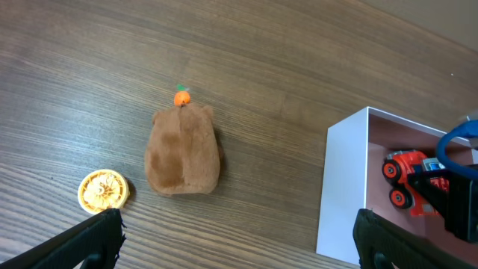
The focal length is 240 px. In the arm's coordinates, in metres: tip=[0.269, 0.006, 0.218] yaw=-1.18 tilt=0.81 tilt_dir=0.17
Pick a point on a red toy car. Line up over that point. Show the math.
Red toy car: pixel (400, 161)
Going straight down, the gripper lands at: (197, 217)
Gap right in the image ≈ 0.296 m
Gap up in the image ≈ 0.083 m
Image right, in the arm's axes = (cos(yaw), sin(yaw)) = (cos(-1.18), sin(-1.18)) = (0.381, -0.925)
Image up, in the arm's axes = (-sin(yaw), cos(yaw)) = (0.925, 0.381)
Move = gap right · image right + gap up · image up = 0.296 · (0.381, -0.925) + 0.083 · (0.925, 0.381) = (0.190, -0.242) m
New position = tip + move = (0.269, 0.006) + (0.190, -0.242) = (0.459, -0.236) m
Length of the move = √(0.190² + (-0.242)²) = 0.308 m
Already lined up (within 0.02 m)? 0.308 ≥ 0.02, so no
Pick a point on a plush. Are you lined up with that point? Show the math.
Plush: pixel (181, 154)
Going straight down, the gripper lands at: (197, 217)
Gap right in the image ≈ -0.025 m
Gap up in the image ≈ 0.062 m
Image right, in the arm's axes = (cos(yaw), sin(yaw)) = (cos(-1.18), sin(-1.18)) = (0.381, -0.925)
Image up, in the arm's axes = (-sin(yaw), cos(yaw)) = (0.925, 0.381)
Move = gap right · image right + gap up · image up = -0.025 · (0.381, -0.925) + 0.062 · (0.925, 0.381) = (0.048, 0.047) m
New position = tip + move = (0.269, 0.006) + (0.048, 0.047) = (0.317, 0.053) m
Length of the move = √(0.048² + 0.047²) = 0.067 m
Lined up (within 0.02 m)? 0.067 ≥ 0.02, so no
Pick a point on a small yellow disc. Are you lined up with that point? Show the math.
Small yellow disc: pixel (103, 190)
Going straight down, the gripper lands at: (197, 217)
Gap right in the image ≈ -0.109 m
Gap up in the image ≈ 0.029 m
Image right, in the arm's axes = (cos(yaw), sin(yaw)) = (cos(-1.18), sin(-1.18)) = (0.381, -0.925)
Image up, in the arm's axes = (-sin(yaw), cos(yaw)) = (0.925, 0.381)
Move = gap right · image right + gap up · image up = -0.109 · (0.381, -0.925) + 0.029 · (0.925, 0.381) = (-0.015, 0.112) m
New position = tip + move = (0.269, 0.006) + (-0.015, 0.112) = (0.254, 0.118) m
Length of the move = √((-0.015)² + 0.112²) = 0.113 m
Lined up (within 0.02 m)? 0.113 ≥ 0.02, so no
